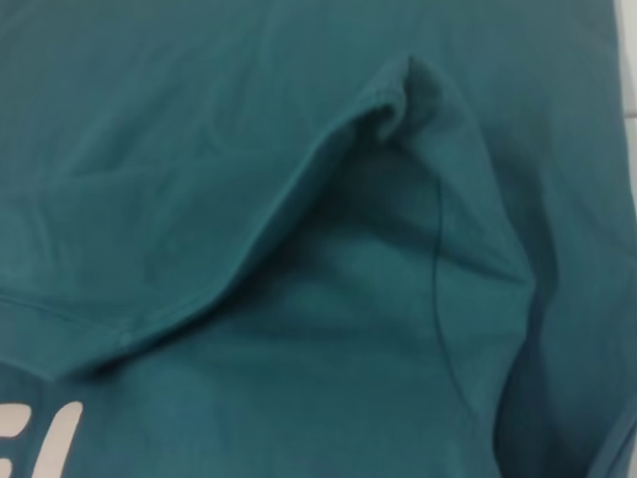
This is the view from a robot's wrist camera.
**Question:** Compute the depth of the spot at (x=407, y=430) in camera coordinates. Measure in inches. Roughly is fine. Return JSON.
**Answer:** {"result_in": 9}

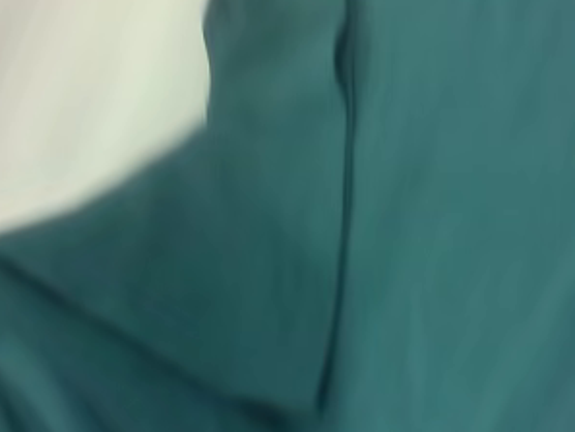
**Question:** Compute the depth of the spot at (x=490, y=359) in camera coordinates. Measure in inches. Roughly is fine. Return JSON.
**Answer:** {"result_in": 15}

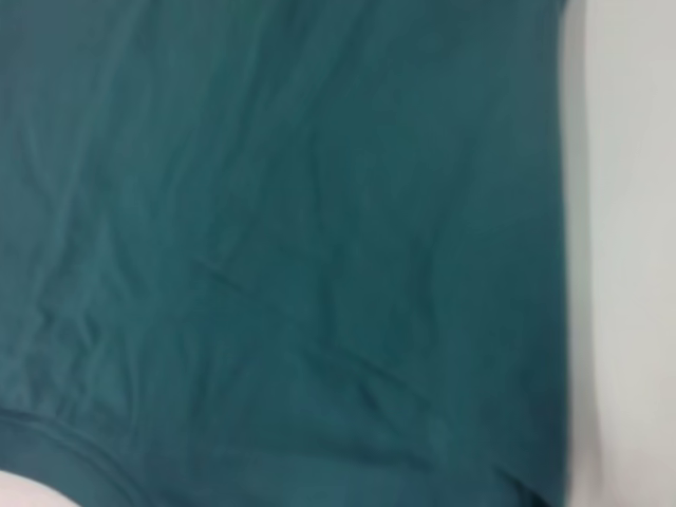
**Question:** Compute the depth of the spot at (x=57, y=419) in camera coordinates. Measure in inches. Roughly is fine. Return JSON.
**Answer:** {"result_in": 13}

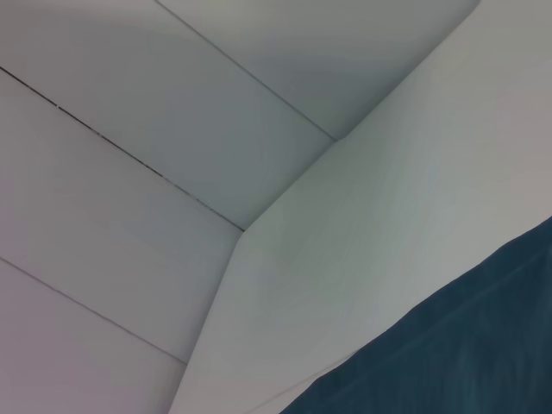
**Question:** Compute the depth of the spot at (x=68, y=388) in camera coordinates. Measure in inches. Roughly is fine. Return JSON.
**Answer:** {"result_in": 37}

